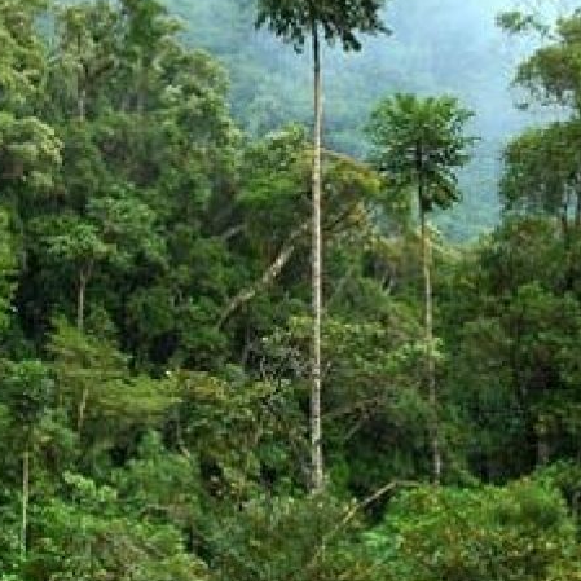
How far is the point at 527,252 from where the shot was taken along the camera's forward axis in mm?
28166

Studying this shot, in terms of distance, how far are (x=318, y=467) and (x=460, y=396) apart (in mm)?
11739

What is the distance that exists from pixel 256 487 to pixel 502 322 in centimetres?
1437

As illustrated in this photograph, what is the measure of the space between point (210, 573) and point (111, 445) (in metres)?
17.2

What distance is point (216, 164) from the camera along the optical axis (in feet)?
117

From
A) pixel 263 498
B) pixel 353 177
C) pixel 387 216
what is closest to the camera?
pixel 263 498

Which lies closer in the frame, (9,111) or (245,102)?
(9,111)

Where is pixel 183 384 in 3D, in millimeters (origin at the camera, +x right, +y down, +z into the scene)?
(-1432, 1249, 19659)

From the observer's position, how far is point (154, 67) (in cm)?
3845

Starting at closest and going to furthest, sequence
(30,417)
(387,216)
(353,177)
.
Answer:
(30,417) → (353,177) → (387,216)

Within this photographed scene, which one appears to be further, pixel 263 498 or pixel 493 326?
pixel 493 326

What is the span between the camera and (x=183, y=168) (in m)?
35.5

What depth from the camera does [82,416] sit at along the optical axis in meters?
27.3

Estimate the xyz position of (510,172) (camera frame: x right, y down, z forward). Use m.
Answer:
(4.45, -2.38, 29.51)

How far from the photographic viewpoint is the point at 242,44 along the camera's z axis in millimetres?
66395

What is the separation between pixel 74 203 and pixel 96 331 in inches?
173

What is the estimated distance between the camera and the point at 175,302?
33.1 metres

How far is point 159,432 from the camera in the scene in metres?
29.1

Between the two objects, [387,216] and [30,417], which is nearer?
[30,417]

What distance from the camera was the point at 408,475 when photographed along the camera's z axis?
31.4m

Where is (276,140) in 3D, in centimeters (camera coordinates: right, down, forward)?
(-34, -358, 3472)

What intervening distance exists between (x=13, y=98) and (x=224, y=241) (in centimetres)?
601

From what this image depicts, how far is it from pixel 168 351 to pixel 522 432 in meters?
9.14
